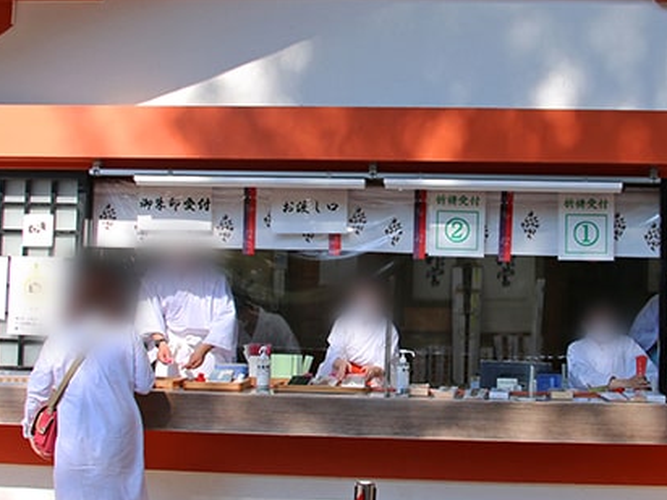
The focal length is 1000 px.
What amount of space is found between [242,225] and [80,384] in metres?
1.40

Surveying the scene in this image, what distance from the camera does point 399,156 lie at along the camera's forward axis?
19.7ft

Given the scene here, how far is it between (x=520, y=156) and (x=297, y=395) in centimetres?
195

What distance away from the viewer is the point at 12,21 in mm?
6628

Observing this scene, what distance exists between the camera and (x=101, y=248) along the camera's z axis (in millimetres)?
6724

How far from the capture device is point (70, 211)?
6619 mm

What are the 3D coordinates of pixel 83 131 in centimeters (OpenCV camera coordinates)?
(-153, -73, 629)

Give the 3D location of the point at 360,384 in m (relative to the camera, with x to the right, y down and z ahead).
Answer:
(0.18, 0.87, 6.47)

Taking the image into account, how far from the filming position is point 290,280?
778 centimetres

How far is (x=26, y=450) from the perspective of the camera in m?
6.52

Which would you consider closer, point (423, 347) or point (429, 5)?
point (429, 5)

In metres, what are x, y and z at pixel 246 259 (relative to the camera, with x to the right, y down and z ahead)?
(-0.63, 0.07, 7.51)

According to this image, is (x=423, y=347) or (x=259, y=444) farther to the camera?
(x=423, y=347)

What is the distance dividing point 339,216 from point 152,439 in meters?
1.82

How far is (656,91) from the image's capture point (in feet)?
19.6

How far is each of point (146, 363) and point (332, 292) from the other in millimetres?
2004

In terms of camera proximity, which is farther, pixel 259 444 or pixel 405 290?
pixel 405 290

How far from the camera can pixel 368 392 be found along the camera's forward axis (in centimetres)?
627

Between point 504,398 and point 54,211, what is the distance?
312cm

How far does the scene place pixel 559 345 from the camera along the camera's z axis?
6.83 metres

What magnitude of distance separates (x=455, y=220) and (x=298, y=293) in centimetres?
197
